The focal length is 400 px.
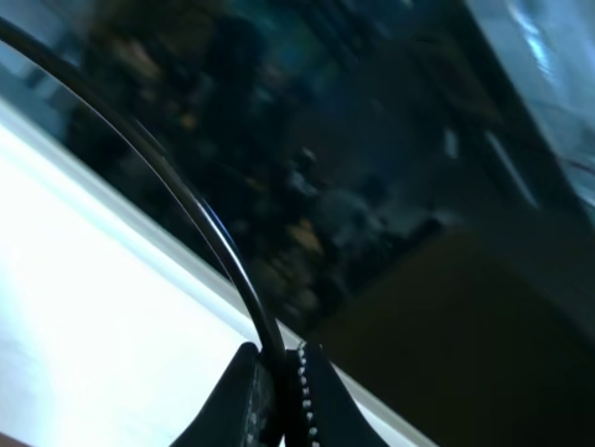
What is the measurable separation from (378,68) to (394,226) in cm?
60.4

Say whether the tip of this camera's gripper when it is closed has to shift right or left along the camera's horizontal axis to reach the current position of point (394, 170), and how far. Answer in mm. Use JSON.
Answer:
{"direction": "right", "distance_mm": 382}

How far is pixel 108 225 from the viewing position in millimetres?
456

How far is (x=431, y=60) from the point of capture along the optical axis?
1499 millimetres

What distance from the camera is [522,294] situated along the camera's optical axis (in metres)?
1.712

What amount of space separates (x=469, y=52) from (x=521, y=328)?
3.751 feet

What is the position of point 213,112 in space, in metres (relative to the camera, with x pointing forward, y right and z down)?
(1.394, -0.293, -0.387)

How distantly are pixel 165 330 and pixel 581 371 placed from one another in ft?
6.516

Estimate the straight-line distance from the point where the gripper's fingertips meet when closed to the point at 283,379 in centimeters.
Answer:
1.7

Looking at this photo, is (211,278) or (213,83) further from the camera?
(213,83)

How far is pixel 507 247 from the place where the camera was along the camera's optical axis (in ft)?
5.484

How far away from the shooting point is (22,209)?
42.8 cm

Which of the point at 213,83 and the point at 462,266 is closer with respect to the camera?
the point at 213,83

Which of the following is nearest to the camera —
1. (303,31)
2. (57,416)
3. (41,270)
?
(41,270)

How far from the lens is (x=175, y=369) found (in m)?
0.554

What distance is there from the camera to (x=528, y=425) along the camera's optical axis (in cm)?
181.6

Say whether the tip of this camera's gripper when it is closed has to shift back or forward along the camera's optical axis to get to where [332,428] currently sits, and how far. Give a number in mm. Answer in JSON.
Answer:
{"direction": "back", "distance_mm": 35}

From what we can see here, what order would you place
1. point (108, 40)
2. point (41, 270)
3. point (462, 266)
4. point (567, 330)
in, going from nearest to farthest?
point (41, 270) < point (108, 40) < point (462, 266) < point (567, 330)

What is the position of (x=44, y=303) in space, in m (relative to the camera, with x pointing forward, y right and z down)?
(0.476, -0.310, 0.098)

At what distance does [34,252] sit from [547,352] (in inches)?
78.10

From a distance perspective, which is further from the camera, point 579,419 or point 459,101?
point 579,419

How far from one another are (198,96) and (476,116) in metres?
1.061

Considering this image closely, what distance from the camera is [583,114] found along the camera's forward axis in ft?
4.548

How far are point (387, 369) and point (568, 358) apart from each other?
826 millimetres

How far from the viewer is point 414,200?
5.365 feet

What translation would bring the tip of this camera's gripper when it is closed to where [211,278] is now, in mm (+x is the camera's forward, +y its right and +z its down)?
(435, -110, 39)

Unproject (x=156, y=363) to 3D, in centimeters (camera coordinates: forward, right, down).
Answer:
(54.3, -19.4, 19.1)
